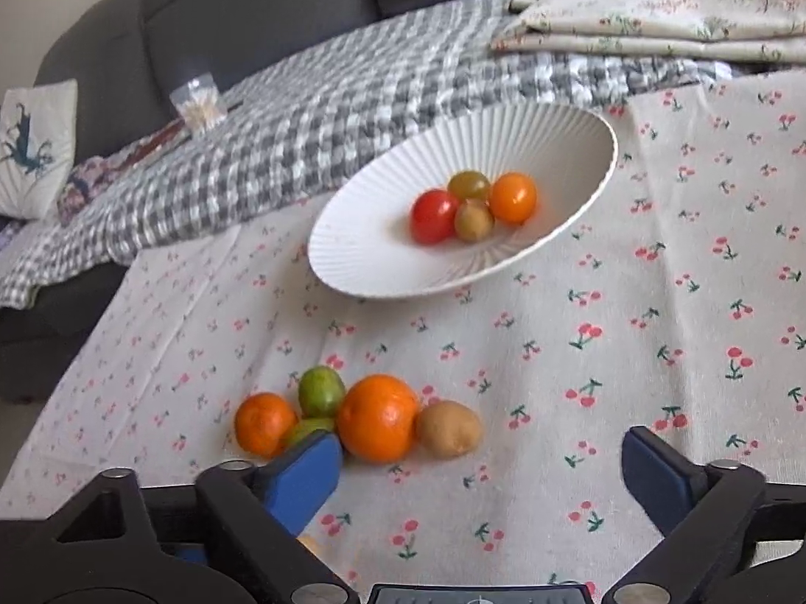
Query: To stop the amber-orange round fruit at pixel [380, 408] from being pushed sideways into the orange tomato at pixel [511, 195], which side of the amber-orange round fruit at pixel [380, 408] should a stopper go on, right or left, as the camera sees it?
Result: Right
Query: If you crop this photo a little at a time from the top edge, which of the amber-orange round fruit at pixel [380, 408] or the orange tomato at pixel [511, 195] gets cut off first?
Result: The orange tomato
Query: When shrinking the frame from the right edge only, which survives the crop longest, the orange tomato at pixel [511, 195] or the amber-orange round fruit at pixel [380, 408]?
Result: The amber-orange round fruit
